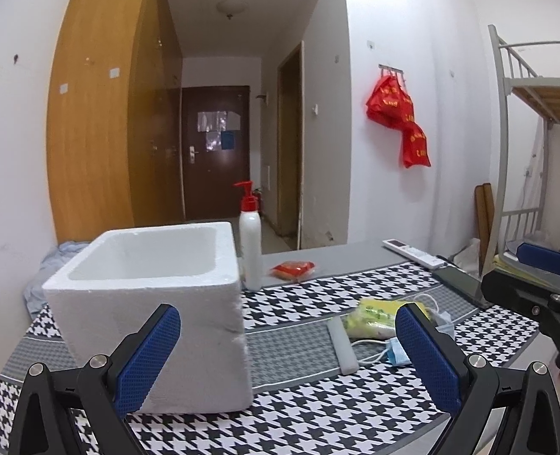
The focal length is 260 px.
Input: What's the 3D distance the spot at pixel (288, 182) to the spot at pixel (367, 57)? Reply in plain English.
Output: Close to 5.8 ft.
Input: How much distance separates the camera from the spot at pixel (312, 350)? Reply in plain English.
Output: Close to 1.1 ft.
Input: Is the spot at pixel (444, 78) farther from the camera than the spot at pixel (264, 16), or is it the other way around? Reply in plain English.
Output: It's the spot at pixel (264, 16).
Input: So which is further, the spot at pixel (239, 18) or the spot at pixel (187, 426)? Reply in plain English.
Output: Looks like the spot at pixel (239, 18).
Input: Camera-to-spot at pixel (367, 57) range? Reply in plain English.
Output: Roughly 4.2 ft from the viewpoint.
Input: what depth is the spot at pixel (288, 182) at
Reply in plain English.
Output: 9.6 ft or so.
